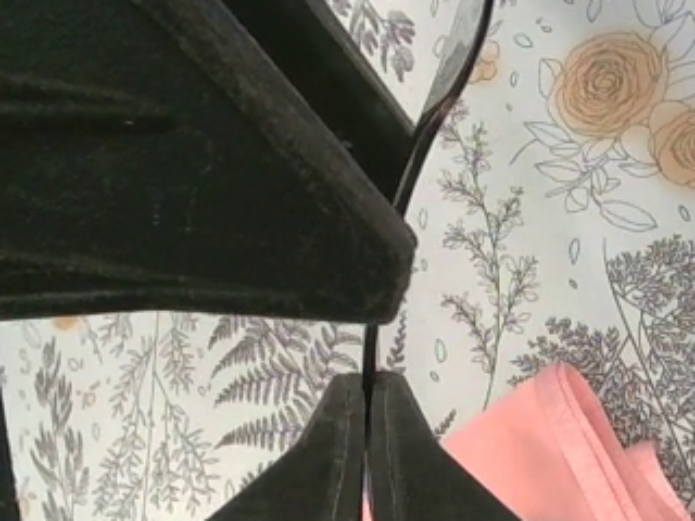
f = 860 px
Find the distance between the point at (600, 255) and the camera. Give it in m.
0.279 meters
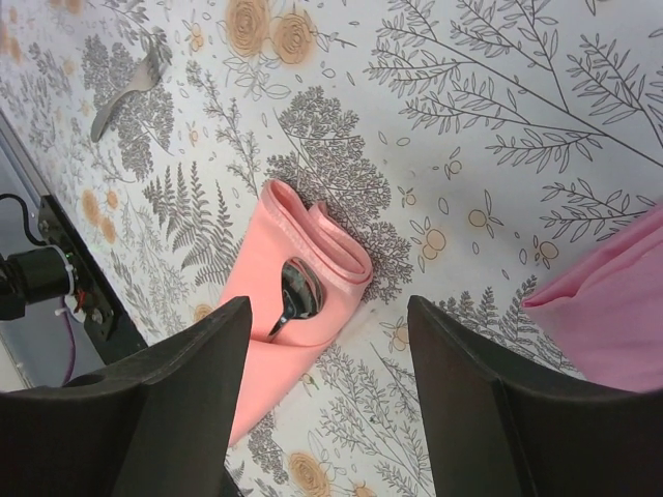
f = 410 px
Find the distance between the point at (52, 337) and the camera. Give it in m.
0.648 meters
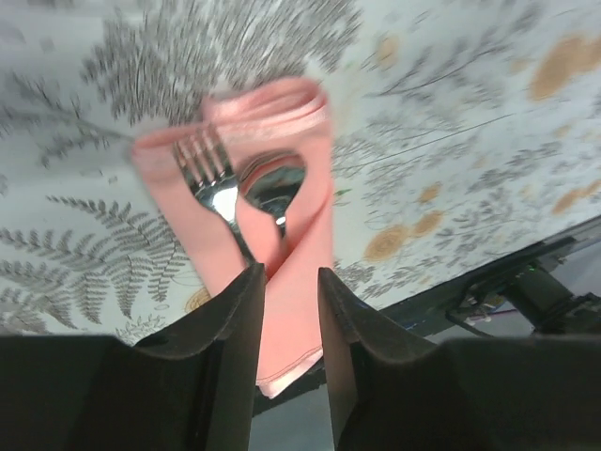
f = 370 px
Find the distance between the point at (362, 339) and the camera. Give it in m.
0.075 meters
